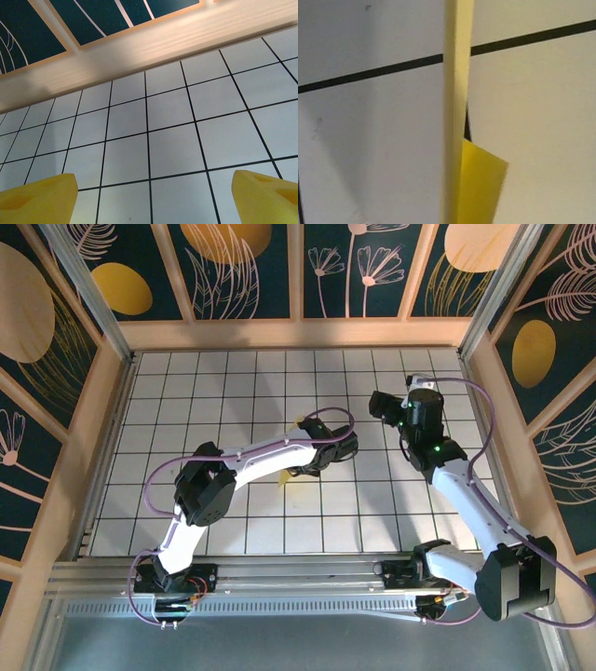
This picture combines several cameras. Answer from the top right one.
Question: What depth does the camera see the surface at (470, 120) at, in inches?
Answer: 7 inches

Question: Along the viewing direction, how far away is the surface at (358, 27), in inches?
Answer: 8 inches

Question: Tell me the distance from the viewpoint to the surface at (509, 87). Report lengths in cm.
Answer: 17 centimeters

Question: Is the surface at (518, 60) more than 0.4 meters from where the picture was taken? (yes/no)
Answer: no

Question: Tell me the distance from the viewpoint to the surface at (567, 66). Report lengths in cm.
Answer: 16 centimeters

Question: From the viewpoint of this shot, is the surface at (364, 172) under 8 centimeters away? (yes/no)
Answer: no

